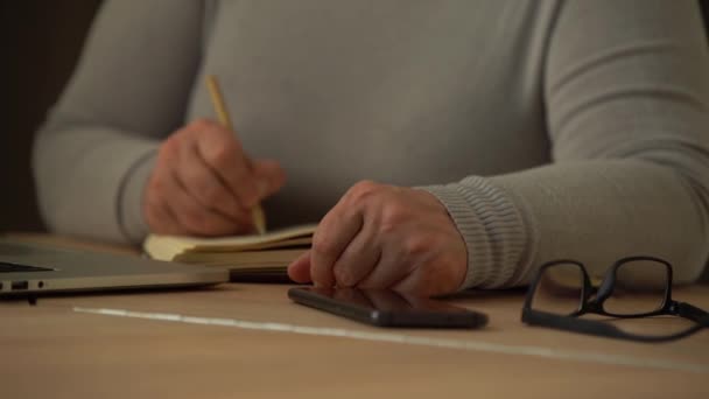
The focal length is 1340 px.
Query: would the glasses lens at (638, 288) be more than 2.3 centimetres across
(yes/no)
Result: yes
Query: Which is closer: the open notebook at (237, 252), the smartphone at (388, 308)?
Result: the smartphone
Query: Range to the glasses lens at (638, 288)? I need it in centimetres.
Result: approx. 91.2 centimetres
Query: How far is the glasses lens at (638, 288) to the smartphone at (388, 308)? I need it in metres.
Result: approx. 0.222 metres
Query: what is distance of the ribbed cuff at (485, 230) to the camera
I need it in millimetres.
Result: approx. 925 millimetres
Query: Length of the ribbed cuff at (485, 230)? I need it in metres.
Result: approx. 0.080 metres
